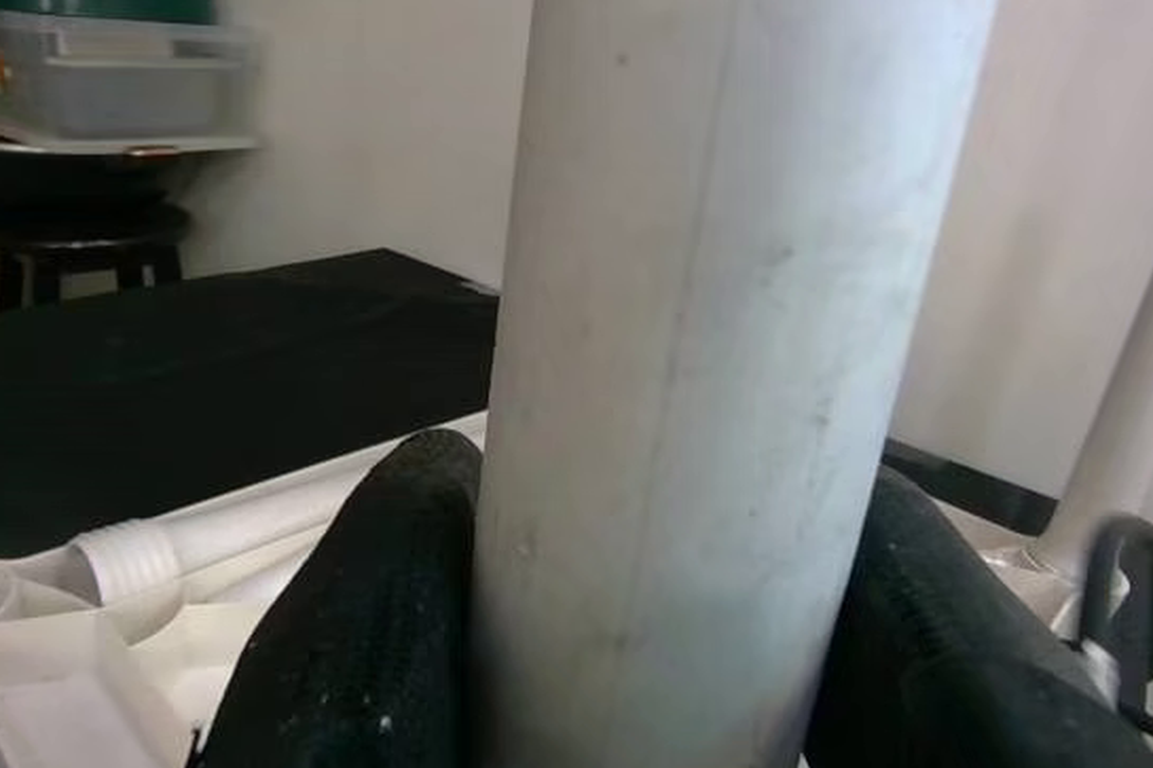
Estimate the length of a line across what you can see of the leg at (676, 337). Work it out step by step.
Actual span ~ 2.9 cm
Edge pixels: (500, 318), (904, 362)
Span in pixels = sqrt((904 - 500)**2 + (362 - 318)**2) = 406 px
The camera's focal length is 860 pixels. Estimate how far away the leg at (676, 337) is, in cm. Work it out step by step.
Distance from the camera = focal length * actual span / span in pixels = 860 * 2.9 / 406 = 6.1 cm
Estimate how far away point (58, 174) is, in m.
0.815
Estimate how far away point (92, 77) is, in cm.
82.0
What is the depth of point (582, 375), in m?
0.059
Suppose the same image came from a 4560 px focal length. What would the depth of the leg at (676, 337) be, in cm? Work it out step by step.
Distance from the camera = focal length * actual span / span in pixels = 4560 * 2.9 / 406 = 32.6 cm
